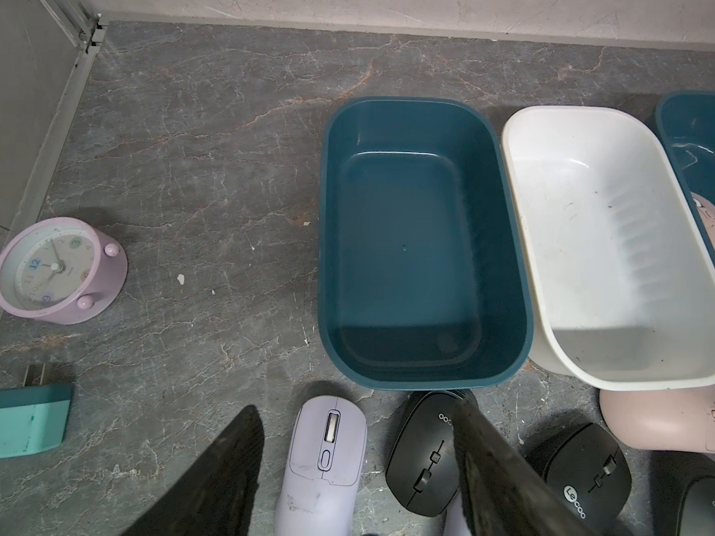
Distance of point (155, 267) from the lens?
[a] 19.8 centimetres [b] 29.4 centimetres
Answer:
[b] 29.4 centimetres
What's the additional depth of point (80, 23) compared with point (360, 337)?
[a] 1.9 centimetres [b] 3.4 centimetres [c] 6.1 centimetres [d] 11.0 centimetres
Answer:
[d] 11.0 centimetres
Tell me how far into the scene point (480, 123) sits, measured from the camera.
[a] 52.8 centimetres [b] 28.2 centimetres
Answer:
[b] 28.2 centimetres
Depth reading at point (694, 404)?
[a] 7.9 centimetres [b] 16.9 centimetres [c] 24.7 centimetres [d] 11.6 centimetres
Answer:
[c] 24.7 centimetres
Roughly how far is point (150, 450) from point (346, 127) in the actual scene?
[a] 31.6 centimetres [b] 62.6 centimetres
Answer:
[a] 31.6 centimetres
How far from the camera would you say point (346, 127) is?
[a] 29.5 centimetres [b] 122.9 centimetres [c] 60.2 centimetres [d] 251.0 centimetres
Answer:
[a] 29.5 centimetres
